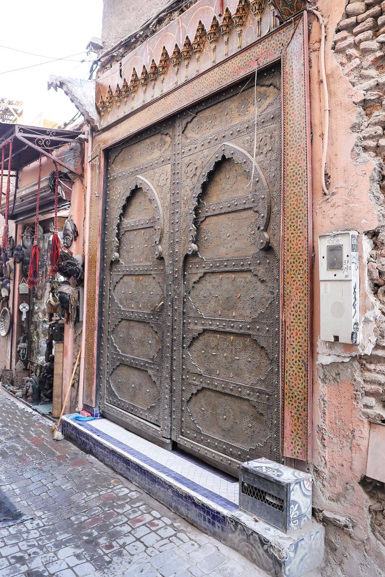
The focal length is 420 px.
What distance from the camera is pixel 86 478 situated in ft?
12.8

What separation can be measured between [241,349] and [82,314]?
9.02 ft

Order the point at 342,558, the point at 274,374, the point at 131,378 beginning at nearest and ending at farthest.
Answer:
the point at 342,558 < the point at 274,374 < the point at 131,378

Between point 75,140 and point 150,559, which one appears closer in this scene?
point 150,559

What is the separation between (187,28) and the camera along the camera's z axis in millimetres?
3814

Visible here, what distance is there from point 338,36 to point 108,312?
3656mm

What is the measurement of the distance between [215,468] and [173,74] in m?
3.71

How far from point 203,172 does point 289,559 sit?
2941 millimetres

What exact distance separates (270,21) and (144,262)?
8.16 feet

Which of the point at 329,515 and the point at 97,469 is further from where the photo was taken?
the point at 97,469

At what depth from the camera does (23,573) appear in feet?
8.40

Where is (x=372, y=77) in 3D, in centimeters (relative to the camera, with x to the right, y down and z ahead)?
(107, -126, 248)

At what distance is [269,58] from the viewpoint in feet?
10.1

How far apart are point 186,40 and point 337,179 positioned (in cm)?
223

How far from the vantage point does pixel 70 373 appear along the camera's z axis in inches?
217

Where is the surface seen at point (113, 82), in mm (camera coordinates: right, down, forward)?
(-928, -2422, 4891)

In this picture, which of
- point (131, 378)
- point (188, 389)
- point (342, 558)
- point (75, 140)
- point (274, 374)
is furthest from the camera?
point (75, 140)

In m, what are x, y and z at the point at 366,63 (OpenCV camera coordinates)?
(1.04, -1.35, 2.50)

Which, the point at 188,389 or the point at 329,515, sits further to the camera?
the point at 188,389

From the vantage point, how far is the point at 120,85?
15.6 feet

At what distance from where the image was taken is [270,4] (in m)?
2.89

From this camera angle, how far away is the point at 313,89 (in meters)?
2.77

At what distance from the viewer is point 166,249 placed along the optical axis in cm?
416
